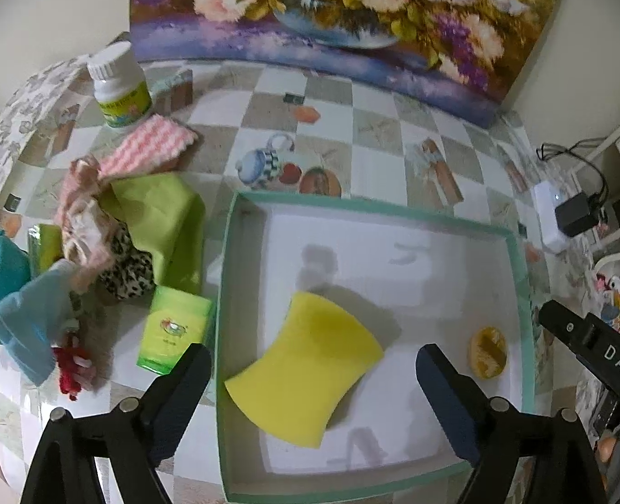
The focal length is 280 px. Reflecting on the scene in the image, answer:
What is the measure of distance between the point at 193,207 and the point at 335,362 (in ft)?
0.525

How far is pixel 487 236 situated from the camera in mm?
267

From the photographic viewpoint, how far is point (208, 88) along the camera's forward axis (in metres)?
0.295

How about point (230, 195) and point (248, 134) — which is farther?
point (248, 134)

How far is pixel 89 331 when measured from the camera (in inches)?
6.95

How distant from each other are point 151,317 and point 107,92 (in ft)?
0.754

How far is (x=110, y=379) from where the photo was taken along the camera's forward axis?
6.57 inches

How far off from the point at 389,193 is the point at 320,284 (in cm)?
12.3

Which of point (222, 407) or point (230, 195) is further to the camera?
point (230, 195)

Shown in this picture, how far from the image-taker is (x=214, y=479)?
0.500 feet

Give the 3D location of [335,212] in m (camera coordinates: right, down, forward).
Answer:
(0.022, -0.034, 0.239)

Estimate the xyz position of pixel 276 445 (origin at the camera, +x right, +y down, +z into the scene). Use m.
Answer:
(-0.026, 0.144, 0.172)

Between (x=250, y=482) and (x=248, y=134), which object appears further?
(x=248, y=134)

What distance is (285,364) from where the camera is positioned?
16.9cm

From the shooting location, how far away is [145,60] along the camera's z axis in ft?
1.006

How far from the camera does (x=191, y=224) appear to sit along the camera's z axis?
0.216 meters

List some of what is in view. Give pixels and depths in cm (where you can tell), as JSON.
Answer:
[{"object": "flower painting", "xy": [340, 17]}, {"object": "white pill bottle", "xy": [119, 90], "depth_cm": 19.8}]

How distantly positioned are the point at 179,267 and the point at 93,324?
0.321ft
